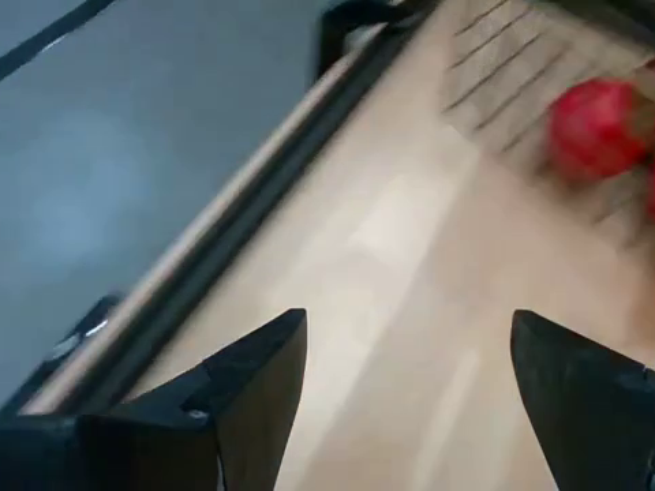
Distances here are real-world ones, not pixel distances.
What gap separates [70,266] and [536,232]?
118.1cm

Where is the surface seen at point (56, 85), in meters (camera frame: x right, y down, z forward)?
(-0.819, -0.488, 1.432)

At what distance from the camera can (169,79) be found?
57.79 inches

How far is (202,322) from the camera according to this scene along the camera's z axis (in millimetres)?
255

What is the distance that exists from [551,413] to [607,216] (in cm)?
28.4

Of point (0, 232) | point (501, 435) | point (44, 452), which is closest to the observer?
point (44, 452)

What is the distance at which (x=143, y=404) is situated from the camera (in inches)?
2.50

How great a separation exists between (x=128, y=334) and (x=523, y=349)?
8.15 inches

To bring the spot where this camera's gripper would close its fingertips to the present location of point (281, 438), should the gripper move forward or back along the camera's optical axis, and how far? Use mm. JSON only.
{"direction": "back", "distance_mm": 22}

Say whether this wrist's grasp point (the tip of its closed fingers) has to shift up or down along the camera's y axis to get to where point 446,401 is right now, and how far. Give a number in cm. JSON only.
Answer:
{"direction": "down", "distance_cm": 6.8}

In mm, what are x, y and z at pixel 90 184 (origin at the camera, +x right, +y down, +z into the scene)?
(-645, -167, 1282)

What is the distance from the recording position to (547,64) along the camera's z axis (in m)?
0.380

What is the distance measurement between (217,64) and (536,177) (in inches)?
55.46

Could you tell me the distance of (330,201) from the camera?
0.972 feet

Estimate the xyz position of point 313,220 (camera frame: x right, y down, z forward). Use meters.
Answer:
(-0.008, -0.016, 0.289)

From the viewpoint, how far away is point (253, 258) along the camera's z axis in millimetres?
274

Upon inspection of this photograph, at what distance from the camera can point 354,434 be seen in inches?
9.15

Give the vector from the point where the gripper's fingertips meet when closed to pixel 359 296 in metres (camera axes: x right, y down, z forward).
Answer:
(-0.002, 0.011, 0.160)

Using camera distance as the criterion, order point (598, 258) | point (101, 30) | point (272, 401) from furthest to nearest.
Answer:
point (101, 30) > point (598, 258) > point (272, 401)

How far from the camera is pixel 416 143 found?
12.78 inches

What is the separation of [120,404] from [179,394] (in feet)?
0.640

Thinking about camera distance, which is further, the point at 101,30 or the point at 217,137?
the point at 101,30

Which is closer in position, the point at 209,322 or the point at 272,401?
the point at 272,401

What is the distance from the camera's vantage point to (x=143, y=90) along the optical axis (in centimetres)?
144.0

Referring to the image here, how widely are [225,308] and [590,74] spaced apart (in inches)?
14.76

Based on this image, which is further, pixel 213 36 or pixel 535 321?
pixel 213 36

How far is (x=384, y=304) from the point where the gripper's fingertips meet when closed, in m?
0.160
